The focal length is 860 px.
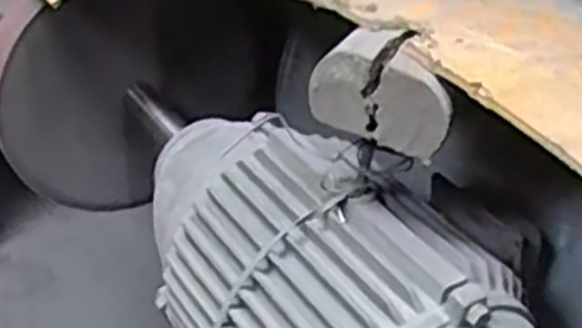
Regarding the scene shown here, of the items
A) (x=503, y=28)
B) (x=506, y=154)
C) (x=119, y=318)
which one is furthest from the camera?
(x=119, y=318)

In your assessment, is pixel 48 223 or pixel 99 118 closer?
pixel 99 118

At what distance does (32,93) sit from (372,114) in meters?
0.484

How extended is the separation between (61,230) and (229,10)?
2.893 ft

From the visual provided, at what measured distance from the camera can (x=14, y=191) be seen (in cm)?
158.7

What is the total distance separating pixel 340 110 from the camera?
536 mm

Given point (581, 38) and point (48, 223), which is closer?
point (581, 38)

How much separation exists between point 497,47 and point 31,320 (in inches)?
46.26

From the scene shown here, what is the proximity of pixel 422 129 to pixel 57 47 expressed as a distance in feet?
1.568

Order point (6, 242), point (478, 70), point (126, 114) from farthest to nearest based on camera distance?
point (6, 242)
point (126, 114)
point (478, 70)

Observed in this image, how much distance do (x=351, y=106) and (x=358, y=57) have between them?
0.104 feet

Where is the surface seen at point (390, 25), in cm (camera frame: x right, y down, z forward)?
(6.5, -9.0, 55.8)

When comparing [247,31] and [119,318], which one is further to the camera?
[119,318]

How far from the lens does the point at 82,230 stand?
1645 millimetres

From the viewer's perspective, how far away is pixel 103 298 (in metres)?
1.523

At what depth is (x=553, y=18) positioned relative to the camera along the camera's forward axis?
1.928 ft

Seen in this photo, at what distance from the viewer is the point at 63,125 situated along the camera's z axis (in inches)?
36.21

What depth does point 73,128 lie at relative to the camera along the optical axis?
92.3cm

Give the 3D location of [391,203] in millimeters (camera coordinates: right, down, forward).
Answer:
(72, 28, 613)

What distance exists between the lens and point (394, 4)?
57.9 centimetres

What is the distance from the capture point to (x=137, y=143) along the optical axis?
91.8cm

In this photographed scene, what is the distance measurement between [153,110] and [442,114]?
1.492 feet

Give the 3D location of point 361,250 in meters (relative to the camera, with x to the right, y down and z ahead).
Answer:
(0.049, 0.061, 0.596)
